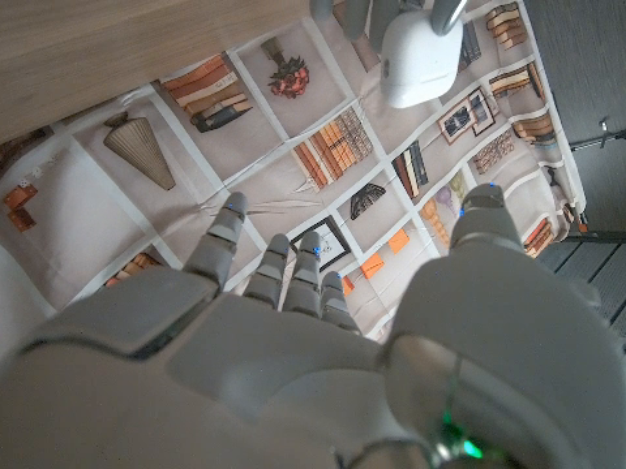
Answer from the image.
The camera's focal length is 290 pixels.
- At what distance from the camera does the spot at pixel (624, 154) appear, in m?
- 1.40 m
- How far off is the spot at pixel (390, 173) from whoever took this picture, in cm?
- 71 cm
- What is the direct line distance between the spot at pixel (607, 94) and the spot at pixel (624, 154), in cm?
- 30 cm
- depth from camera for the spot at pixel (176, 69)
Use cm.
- 55 cm
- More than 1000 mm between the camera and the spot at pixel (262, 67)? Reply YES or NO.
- NO
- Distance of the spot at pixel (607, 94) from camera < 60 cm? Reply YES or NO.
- NO
